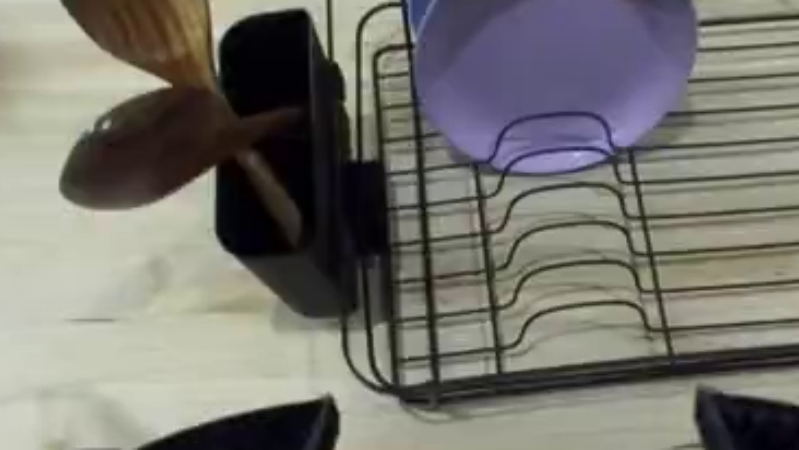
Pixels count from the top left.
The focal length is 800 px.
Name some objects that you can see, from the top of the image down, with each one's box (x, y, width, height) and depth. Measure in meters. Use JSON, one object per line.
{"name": "black utensil holder", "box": [214, 9, 142, 308], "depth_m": 0.476}
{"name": "wooden spoon", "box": [59, 85, 242, 125], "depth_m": 0.313}

